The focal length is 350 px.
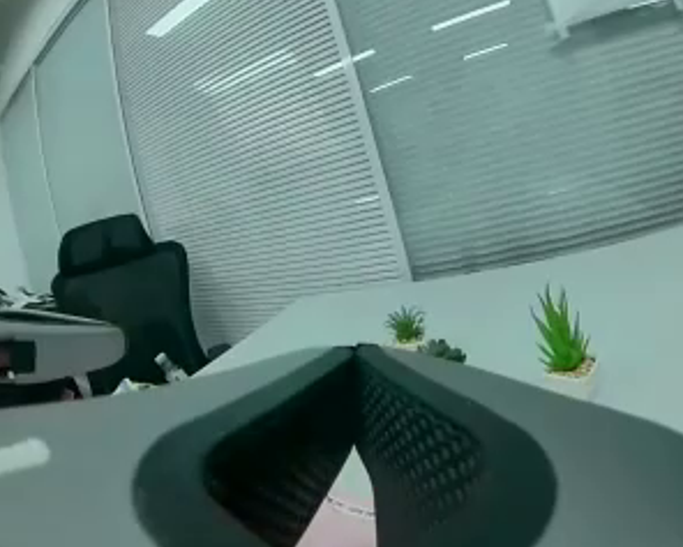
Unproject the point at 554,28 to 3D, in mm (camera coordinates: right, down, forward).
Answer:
(493, -530, 578)

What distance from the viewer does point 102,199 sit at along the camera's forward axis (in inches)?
61.79

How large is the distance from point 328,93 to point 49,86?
6.636 ft

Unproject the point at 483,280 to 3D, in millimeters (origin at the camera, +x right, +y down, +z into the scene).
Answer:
(314, 24, 753)

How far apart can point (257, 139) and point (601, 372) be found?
1.037 metres

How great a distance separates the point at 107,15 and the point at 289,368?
6.285ft

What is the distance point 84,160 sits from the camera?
61.84 inches

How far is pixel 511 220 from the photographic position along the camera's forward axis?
31.37 inches

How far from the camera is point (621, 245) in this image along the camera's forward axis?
0.619 m

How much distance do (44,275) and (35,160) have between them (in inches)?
34.89

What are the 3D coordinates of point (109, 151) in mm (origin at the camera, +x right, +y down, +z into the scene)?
(-1119, -524, 1428)

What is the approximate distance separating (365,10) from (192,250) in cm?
107.3

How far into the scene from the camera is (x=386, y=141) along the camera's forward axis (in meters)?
0.863

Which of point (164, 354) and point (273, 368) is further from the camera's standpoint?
point (164, 354)

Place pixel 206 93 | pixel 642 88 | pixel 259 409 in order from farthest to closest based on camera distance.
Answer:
pixel 206 93 > pixel 642 88 > pixel 259 409

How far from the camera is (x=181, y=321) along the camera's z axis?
1265 millimetres

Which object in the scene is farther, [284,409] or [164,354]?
[164,354]

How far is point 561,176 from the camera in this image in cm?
70.8

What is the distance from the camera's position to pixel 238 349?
31.60 inches

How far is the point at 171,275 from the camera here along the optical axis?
4.115 ft

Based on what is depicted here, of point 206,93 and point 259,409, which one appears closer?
point 259,409

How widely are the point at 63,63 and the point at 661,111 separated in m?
2.661

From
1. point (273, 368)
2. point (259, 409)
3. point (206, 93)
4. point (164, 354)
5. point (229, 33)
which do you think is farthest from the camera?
point (164, 354)
